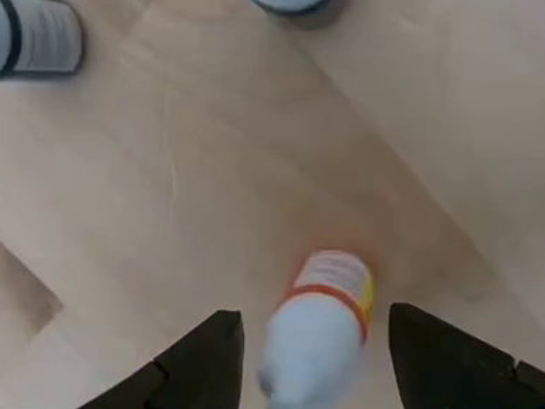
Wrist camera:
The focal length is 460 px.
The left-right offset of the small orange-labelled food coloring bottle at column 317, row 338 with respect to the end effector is 0.3 centimetres to the left.
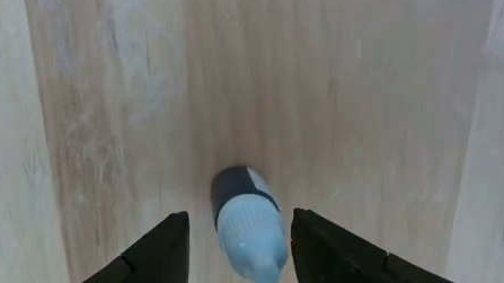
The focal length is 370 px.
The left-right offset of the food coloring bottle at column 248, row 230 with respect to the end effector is 0.1 centimetres to the right.
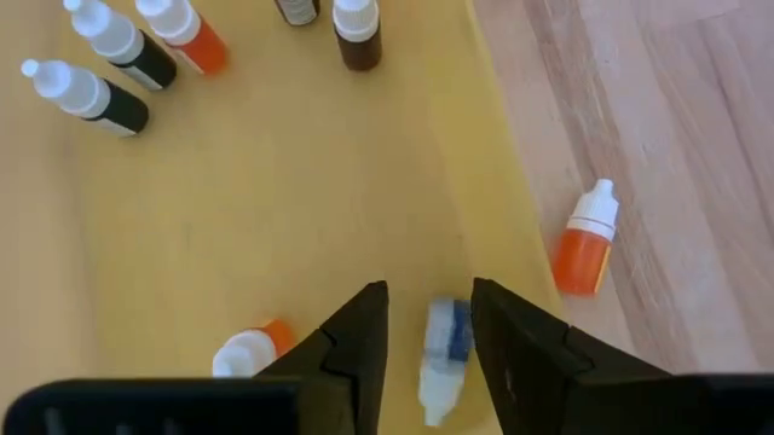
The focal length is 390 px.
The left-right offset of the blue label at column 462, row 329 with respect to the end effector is 1.7 centimetres to the right.
